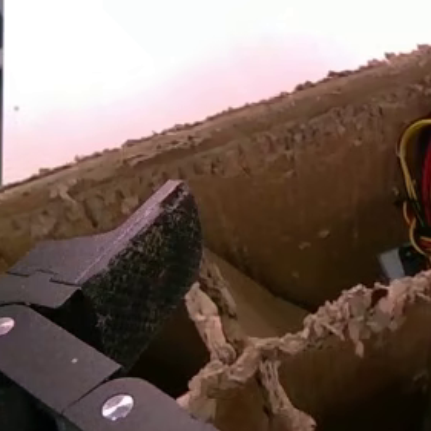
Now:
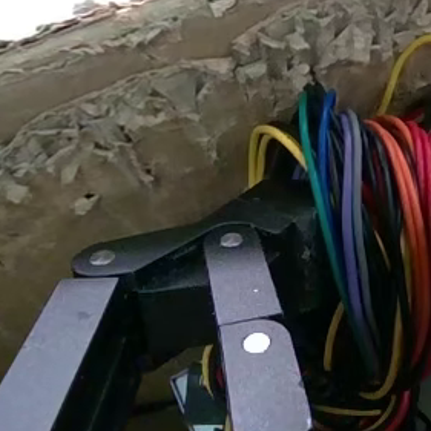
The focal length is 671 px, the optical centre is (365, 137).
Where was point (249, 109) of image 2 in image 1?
[426, 108]
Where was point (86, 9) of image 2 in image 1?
[375, 62]
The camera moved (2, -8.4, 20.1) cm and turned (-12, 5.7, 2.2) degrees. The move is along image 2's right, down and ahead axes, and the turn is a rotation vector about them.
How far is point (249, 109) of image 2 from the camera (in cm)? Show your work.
Same point in image 1: (426, 108)
Lens distortion: small
Without the rotation = (426, 108) rotated by (12, -5.7, -2.2) degrees = (356, -37)
Disparity in y = -37 - 109 = -146 px
Pixels from centre = -37 - 137 = -174 px
Depth = (focal length * move down - pixels from centre * move ahead) / disparity = (671 * (-8.4) - (-174) * 20.1) / (-146) = (-5636.4 - (-3497.4)) / (-146) = -2139 / (-146) = 14.7 cm
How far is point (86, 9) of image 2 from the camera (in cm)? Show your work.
Same point in image 1: (375, 62)
Lens distortion: small
Without the rotation = (375, 62) rotated by (12, -5.7, -2.2) degrees = (301, -86)
Disparity in x = 301 - 86 = 215 px
Pixels from centre = 301 - 365 = -64 px
Depth = (focal length * move right - pixels from centre * move ahead) / disparity = (671 * 2 - (-64) * 20.1) / 215 = (1342 - (-1286.4)) / 215 = 2628.4 / 215 = 12.2 cm
